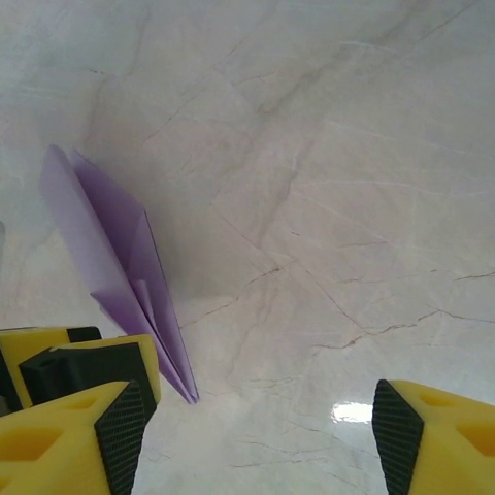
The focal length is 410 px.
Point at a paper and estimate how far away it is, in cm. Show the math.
Location: (103, 224)
Edges: (72, 158), (188, 402)
Size in the image = √((188 − 72)² + (402 − 158)²) = 270 px
Actual size ≈ 21.2 cm
Depth = focal length × actual size / size in the image = 410 × 21.2 / 270 = 32.2 cm
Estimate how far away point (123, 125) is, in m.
0.280
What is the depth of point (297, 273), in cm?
21.4
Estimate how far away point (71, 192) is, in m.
0.336
